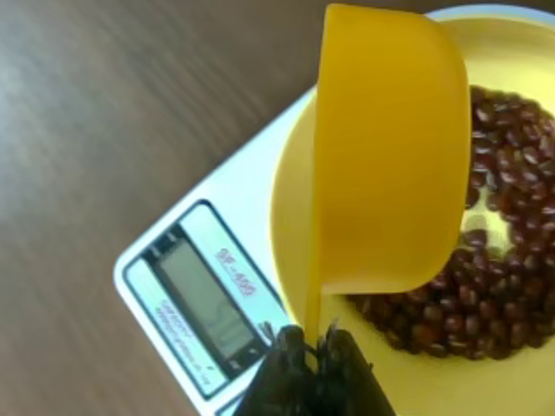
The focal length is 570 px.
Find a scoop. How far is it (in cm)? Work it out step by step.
Position in the image: (392, 89)
Opposite edges: (384, 292), (399, 13)
Size in the image = √((399 − 384)² + (292 − 13)²) = 279 px
Real size ≈ 5.5 cm
Depth = focal length × real size ÷ size in the image = 570 × 5.5 ÷ 279 = 11.2 cm
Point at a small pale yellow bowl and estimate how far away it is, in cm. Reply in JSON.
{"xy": [517, 397], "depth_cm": 16.5}
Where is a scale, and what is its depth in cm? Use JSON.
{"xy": [196, 277], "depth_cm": 24.3}
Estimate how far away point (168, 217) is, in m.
0.249
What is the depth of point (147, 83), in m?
0.278
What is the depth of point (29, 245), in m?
0.283
